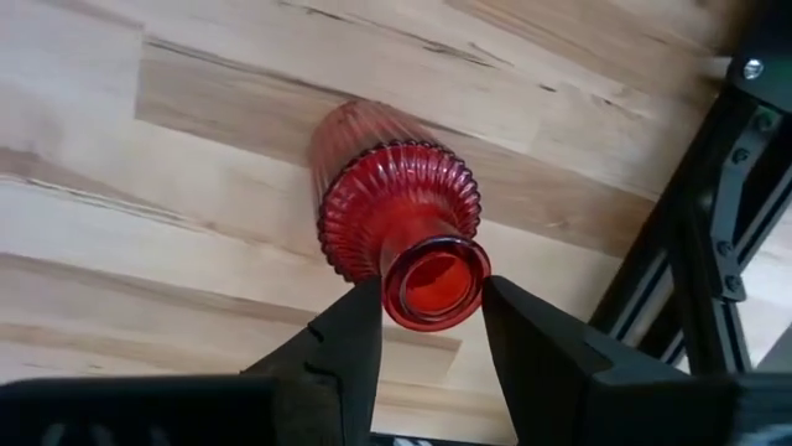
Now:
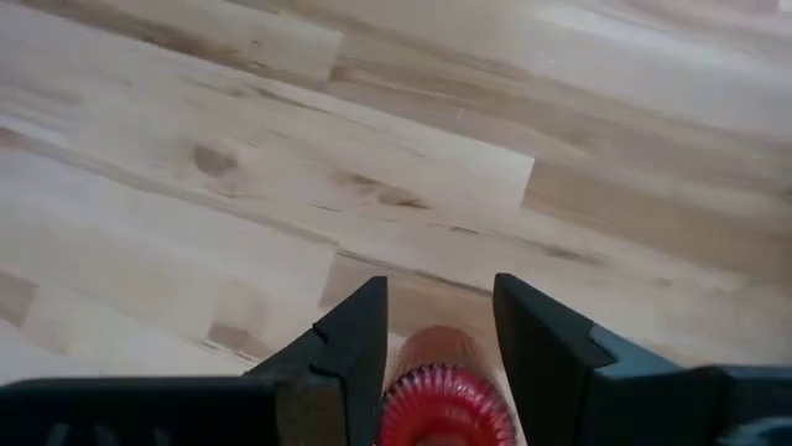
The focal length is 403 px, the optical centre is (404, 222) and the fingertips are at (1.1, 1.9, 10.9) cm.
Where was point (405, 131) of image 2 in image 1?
out of view
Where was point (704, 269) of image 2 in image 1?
[591, 75]
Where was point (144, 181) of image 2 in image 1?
out of view
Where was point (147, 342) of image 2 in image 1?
out of view
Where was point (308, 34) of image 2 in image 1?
out of view
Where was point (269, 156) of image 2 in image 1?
out of view
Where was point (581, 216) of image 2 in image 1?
[470, 1]
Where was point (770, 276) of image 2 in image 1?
[647, 86]
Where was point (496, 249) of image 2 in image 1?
[365, 43]
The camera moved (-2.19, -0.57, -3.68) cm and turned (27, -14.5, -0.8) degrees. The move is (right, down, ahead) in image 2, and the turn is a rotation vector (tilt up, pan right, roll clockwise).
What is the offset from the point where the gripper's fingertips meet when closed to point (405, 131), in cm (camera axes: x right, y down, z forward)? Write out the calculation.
Match in image 1: out of view, so can't triangulate
Depth by eye ≈ 26.1 cm
Right of the camera = (x - centre x) * depth / focal length = (405 - 404) * 26.1 / 403 = 0.1 cm
Down from the camera = (y - centre y) * depth / focal length = (131 - 222) * 26.1 / 403 = -5.9 cm
Offset = (right, down, depth) - fingertips = (0.1, -5.9, 26.1) - (1.1, 1.9, 10.9) = (-1.0, -7.8, 15.2) cm
Between the fingers? no
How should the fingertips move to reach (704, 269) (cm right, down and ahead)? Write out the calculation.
Match in image 1: (591, 75)
Lens distortion: small, but the shift is too small to rely on once the turn is undone
Depth by eye ≈ 23.9 cm
Right of the camera ≈ 18.1 cm
Down from the camera ≈ 2.8 cm
Offset = (right, down, depth) - fingertips = (18.1, 2.8, 23.9) - (1.1, 1.9, 10.9) = (17.0, 0.9, 13.0) cm
Between the fingers? no
